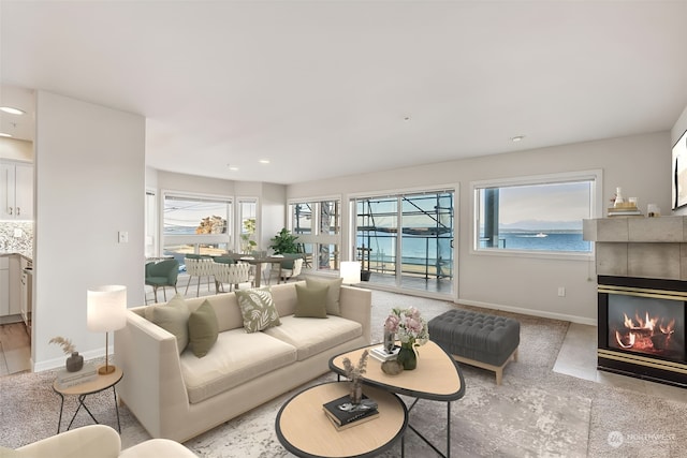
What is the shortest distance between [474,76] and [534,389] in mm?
2683

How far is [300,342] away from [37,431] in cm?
178

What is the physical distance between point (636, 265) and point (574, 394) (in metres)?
1.40

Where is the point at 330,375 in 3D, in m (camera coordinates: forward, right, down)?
(2.85, -0.12, 1.34)

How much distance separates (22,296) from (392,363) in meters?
5.15

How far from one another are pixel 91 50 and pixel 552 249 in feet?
19.2

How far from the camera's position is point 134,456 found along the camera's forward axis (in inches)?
50.2

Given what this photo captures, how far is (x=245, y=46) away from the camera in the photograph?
7.17 feet

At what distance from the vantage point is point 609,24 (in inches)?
75.6

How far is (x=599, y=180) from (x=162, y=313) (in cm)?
545

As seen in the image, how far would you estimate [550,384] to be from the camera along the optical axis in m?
2.74

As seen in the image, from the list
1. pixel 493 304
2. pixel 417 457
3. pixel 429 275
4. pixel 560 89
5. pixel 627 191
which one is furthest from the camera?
pixel 429 275

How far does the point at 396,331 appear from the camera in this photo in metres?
2.04

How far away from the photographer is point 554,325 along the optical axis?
14.3 feet

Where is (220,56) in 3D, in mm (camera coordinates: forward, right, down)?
(2314, -912, -1283)

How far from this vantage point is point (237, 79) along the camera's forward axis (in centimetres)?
269

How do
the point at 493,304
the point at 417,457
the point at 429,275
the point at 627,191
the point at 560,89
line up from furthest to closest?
the point at 429,275 > the point at 493,304 > the point at 627,191 > the point at 560,89 > the point at 417,457

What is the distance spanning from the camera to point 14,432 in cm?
202

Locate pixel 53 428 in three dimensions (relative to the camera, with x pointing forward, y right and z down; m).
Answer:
(2.08, -1.94, 1.33)

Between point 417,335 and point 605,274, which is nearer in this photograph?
point 417,335

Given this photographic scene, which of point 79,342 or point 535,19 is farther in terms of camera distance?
point 79,342

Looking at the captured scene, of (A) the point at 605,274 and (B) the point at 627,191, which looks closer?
(A) the point at 605,274

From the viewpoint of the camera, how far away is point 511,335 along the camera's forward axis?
9.71 feet
